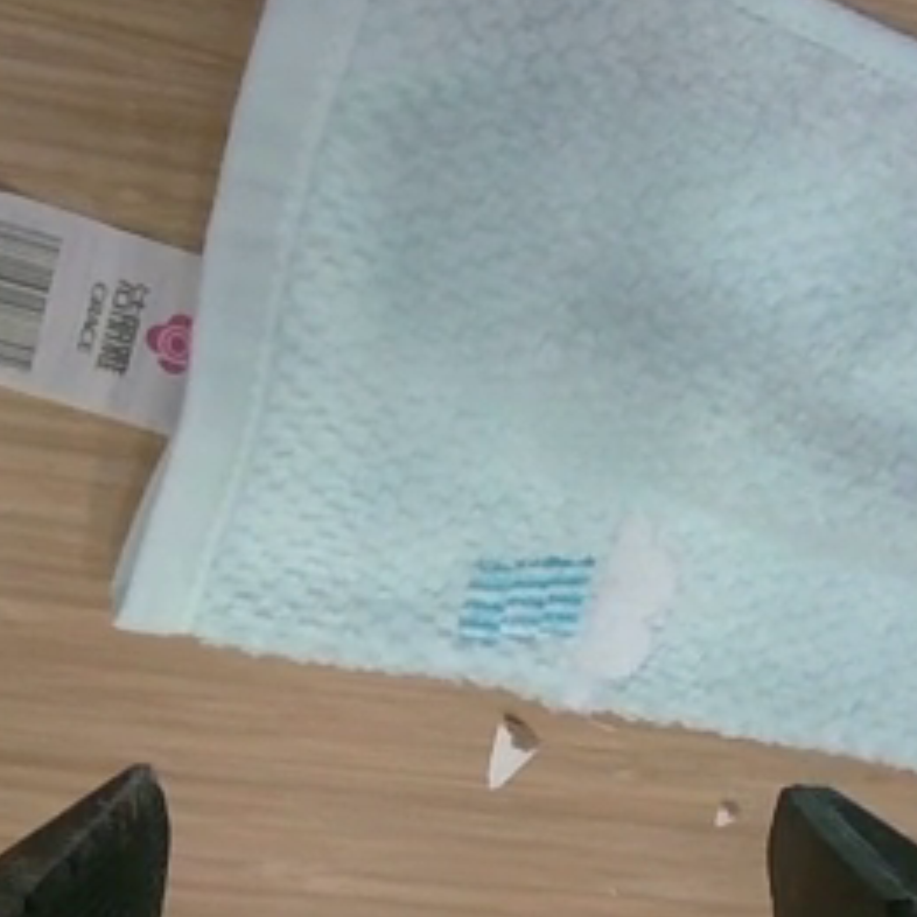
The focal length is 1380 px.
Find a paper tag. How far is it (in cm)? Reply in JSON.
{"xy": [36, 299], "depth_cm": 20.8}
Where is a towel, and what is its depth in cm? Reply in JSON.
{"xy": [698, 358], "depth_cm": 22.4}
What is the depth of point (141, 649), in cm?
24.1
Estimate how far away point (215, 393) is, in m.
0.214
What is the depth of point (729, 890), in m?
0.284
